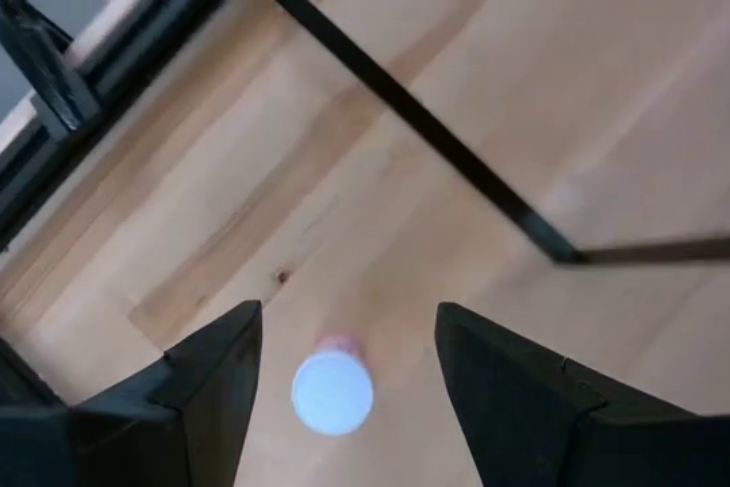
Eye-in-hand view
Along where the gripper points, the separation between its tips and the pink bottle is twenty millimetres.
Along its own axes, the gripper should go toward the pink bottle by six millimetres left and thirty-seven millimetres down.
